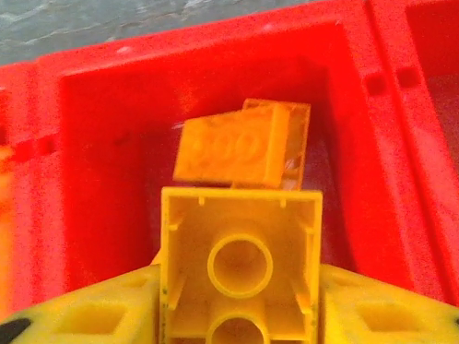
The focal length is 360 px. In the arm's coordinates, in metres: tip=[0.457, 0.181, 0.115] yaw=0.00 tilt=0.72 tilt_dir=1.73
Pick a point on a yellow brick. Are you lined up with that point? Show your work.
Yellow brick: pixel (241, 269)
Spot straight below the gripper: (242, 281)
Gap right in the image ~ 0.002 m
Gap up in the image ~ 0.003 m
Image right, in the arm's axes = (cos(yaw), sin(yaw)) = (cos(0.00), sin(0.00)) = (1.000, 0.000)
Image up, in the arm's axes = (-sin(yaw), cos(yaw)) = (0.000, 1.000)
Move = gap right * image right + gap up * image up = 0.002 * (1.000, 0.000) + 0.003 * (0.000, 1.000) = (0.002, 0.003) m
Target = tip + move = (0.457, 0.181) + (0.002, 0.003) = (0.459, 0.184) m
Distance to move = sqrt(0.002**2 + 0.003**2) = 0.004 m
Lined up (within 0.02 m)? 0.004 < 0.02, so yes
